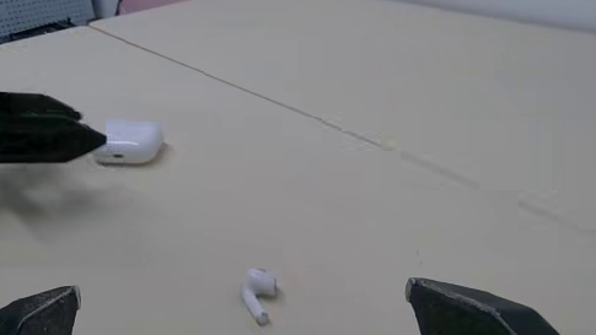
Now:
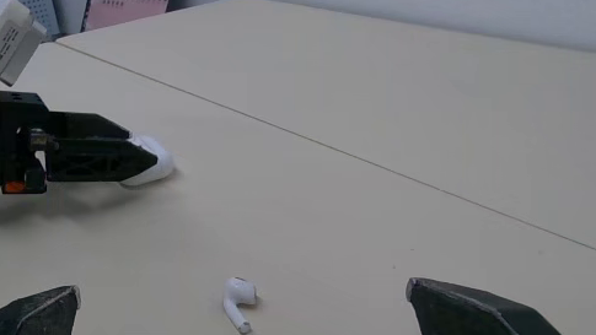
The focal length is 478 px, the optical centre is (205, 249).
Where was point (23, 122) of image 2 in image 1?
moved
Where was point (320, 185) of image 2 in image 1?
[348, 176]
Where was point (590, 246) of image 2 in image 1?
out of view
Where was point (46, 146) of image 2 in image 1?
moved
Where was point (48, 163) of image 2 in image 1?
moved
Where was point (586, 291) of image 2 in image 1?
out of view
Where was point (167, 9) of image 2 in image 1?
out of view
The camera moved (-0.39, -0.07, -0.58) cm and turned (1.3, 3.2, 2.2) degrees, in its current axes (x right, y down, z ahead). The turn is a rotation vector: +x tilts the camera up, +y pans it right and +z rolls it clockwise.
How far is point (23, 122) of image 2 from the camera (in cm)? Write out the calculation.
Same point in image 1: it moved, so can't triangulate
Depth by eye ≈ 29.4 cm
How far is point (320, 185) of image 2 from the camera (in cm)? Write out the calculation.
Same point in image 1: (348, 176)
Lens distortion: small
Without the rotation = (348, 176) rotated by (-1.3, -3.2, -2.2) degrees = (316, 183)
Shift in x = 316 - 320 = -4 px, too small to triangulate
Depth by eye ≈ 34.3 cm
